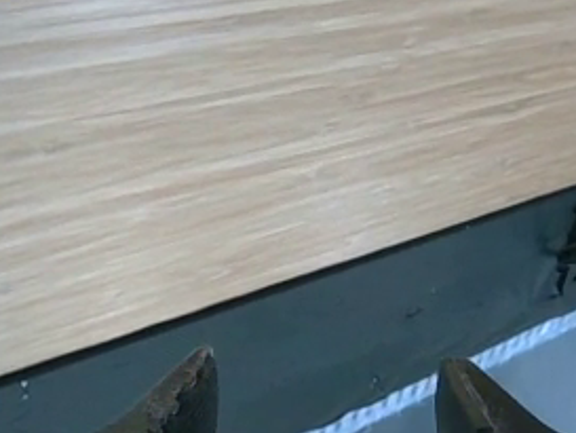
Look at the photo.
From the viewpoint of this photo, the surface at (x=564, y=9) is 37.8cm away.
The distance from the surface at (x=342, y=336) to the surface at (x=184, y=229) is 12.6cm.
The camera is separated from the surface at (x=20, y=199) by 27.7cm.
